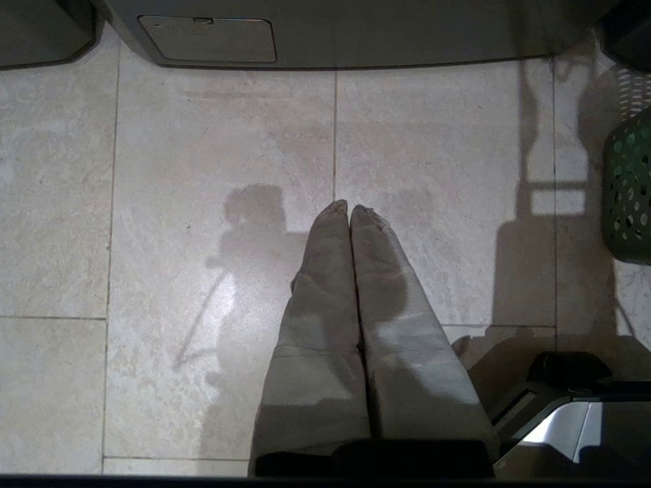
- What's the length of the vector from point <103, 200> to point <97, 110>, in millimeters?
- The distance is about 141 millimeters.
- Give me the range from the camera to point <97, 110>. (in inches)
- Roughly 27.0 inches from the viewpoint.
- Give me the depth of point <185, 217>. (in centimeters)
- Depth: 68.3 centimeters.
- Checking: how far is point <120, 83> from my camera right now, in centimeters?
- Looks like 69.0 centimeters.
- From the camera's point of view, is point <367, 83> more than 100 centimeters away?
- No.
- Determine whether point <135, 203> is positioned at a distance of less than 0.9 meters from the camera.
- Yes.
